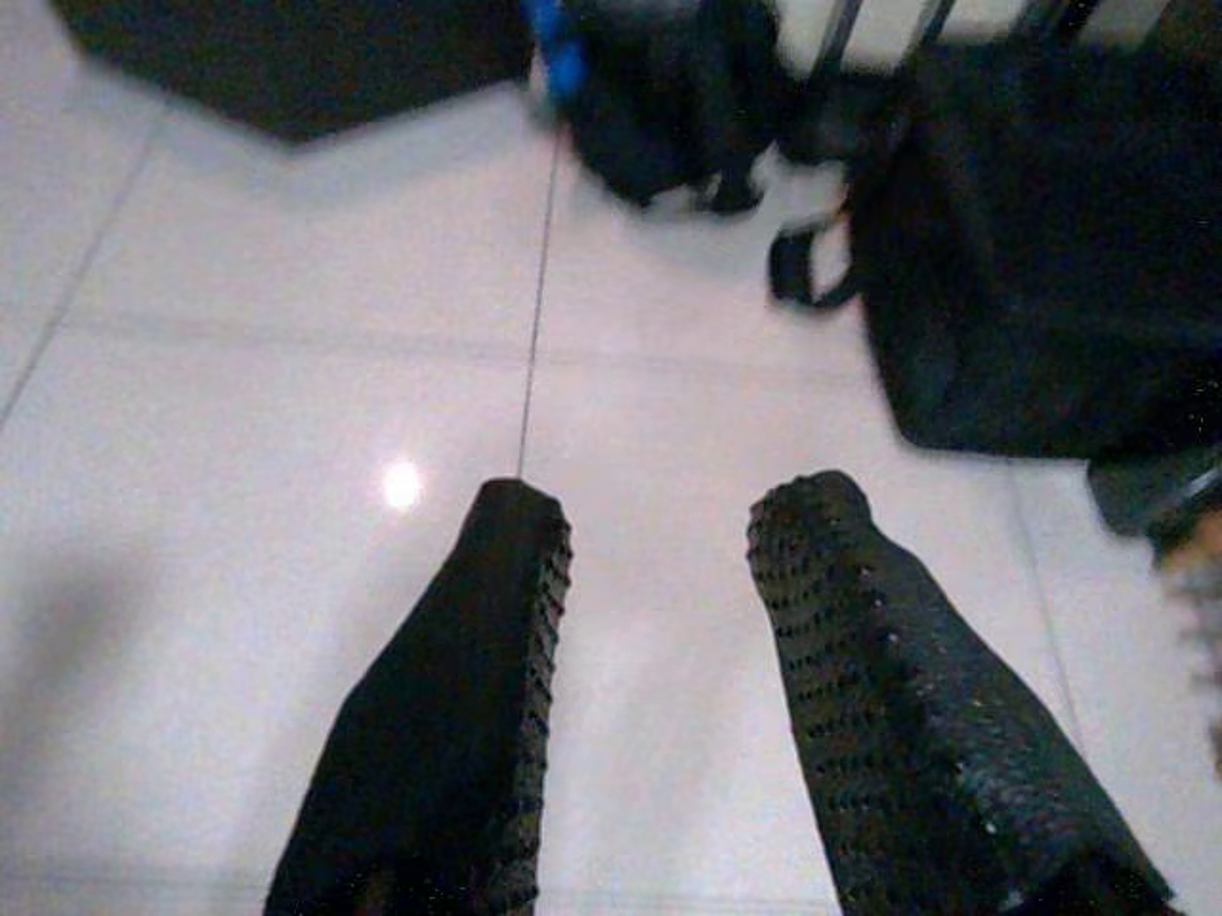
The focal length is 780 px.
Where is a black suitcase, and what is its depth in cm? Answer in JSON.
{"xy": [982, 229], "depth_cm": 73.6}
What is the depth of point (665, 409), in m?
0.876
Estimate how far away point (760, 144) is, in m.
1.037
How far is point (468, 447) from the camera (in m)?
0.836
